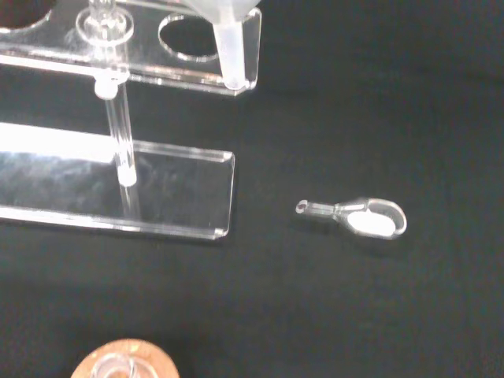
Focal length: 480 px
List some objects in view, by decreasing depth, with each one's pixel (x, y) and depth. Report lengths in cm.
- clear acrylic rack: [48, 176]; 45.1 cm
- clear glass tube: [116, 106]; 36.7 cm
- round cork stand: [164, 367]; 34.7 cm

